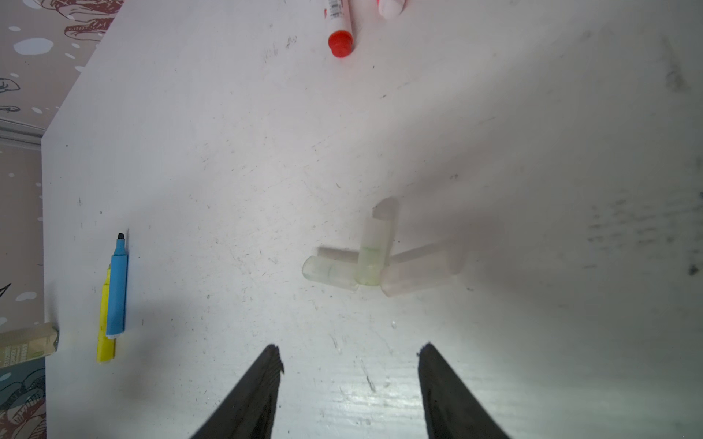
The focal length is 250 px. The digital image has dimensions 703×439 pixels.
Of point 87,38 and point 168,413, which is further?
point 87,38

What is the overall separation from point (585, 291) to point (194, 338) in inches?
11.69

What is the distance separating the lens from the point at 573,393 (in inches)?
4.08

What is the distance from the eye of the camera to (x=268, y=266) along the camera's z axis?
19.4cm

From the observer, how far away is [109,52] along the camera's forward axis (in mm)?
373

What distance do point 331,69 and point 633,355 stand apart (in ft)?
0.669

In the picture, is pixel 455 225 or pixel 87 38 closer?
pixel 455 225

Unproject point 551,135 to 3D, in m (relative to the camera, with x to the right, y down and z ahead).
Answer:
(0.090, -0.034, 0.110)

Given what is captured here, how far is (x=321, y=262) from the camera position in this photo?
162mm

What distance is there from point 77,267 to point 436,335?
575 millimetres

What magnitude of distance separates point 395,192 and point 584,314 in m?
0.097

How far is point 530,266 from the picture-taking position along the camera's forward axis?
112 mm

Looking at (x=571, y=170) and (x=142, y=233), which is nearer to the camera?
(x=571, y=170)

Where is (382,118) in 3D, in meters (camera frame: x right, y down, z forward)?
(0.020, -0.055, 0.150)

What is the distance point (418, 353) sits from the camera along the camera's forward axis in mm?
135

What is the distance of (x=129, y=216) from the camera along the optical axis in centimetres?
32.1

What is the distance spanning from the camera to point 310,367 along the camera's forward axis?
0.171 metres
